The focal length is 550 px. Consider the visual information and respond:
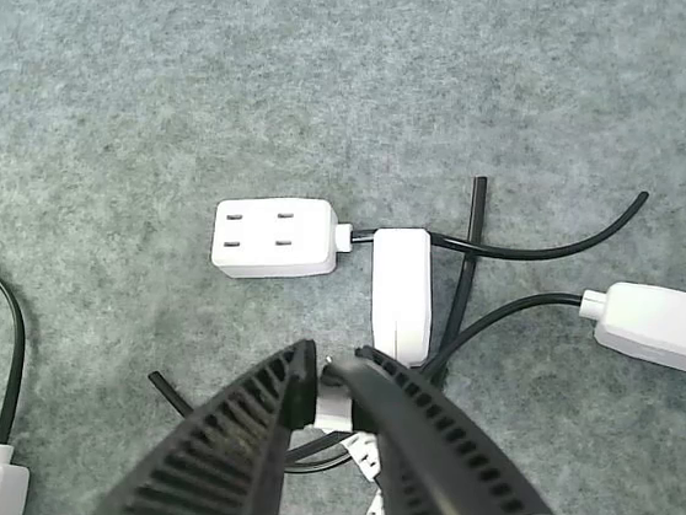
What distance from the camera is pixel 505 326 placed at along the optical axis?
0.702ft

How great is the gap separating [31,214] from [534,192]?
237mm

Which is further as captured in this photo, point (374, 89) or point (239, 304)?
point (374, 89)

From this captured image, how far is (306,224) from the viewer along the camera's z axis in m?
0.225

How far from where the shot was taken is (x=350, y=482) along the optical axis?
20.6 centimetres

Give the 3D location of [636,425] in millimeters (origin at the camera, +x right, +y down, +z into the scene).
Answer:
(105, 60, 192)

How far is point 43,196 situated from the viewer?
0.282m

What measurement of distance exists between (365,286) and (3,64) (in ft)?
0.815

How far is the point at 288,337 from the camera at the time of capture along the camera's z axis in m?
0.231

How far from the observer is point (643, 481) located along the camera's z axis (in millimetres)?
186

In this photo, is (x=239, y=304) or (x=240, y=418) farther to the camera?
(x=239, y=304)

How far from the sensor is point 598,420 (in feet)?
0.642

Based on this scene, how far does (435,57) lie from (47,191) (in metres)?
0.200

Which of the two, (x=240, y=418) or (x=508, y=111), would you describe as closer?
(x=240, y=418)

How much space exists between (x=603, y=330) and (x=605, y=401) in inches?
1.14

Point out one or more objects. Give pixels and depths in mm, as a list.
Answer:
- plug [333, 413]: 121 mm

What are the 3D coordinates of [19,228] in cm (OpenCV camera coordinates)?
(-15.6, -1.4, 27.8)

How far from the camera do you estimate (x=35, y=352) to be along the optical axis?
0.252 m
